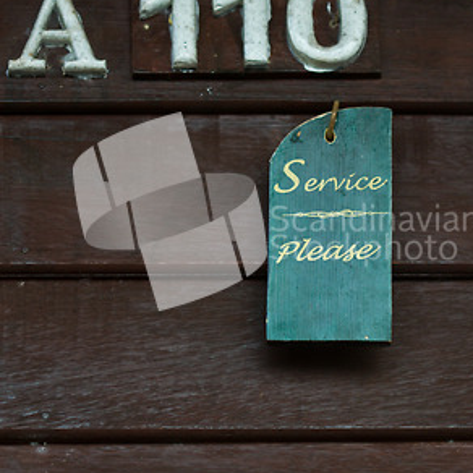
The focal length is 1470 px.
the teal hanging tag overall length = 0.17 m.
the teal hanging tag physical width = 0.09 m.
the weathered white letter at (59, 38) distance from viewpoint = 1.07 m.
